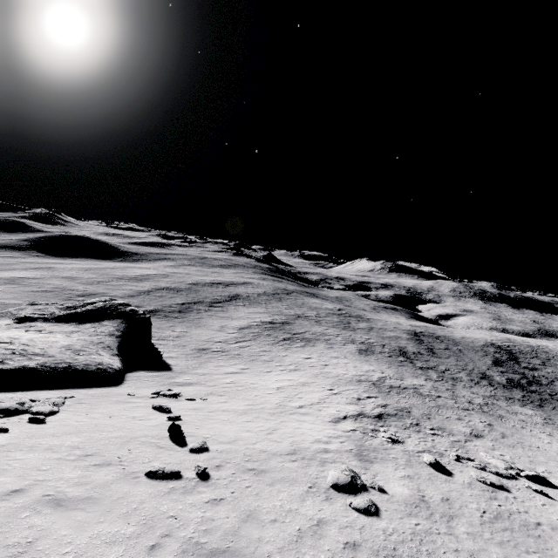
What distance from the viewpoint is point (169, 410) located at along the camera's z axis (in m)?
16.2

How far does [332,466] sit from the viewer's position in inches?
484

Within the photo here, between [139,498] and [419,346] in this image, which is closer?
[139,498]

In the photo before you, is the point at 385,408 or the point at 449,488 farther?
the point at 385,408

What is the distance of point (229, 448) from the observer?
12.4 metres

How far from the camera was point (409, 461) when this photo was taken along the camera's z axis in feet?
46.9

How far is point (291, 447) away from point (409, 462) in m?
6.16

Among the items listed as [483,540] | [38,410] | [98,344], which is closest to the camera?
[483,540]

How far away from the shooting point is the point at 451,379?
38.3m

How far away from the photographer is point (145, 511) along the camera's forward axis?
766cm

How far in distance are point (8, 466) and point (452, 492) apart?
1635cm

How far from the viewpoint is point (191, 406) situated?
17875 millimetres

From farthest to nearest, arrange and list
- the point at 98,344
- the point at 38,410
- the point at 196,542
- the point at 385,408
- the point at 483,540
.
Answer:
the point at 98,344 → the point at 385,408 → the point at 38,410 → the point at 483,540 → the point at 196,542

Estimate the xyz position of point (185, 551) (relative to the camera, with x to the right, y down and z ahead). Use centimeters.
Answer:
(-223, 647, 662)

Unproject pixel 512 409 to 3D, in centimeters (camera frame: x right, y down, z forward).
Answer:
(2631, 1470, 3147)

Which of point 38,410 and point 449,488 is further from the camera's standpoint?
point 38,410

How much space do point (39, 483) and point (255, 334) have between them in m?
39.2

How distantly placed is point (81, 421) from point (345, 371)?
25.8m

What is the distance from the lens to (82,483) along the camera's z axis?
8.21m

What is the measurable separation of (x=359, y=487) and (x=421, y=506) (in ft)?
7.48

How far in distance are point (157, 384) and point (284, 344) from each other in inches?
891

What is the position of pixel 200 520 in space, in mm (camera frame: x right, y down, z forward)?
(-2186, 6680, 7730)

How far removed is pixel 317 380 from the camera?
2777 cm
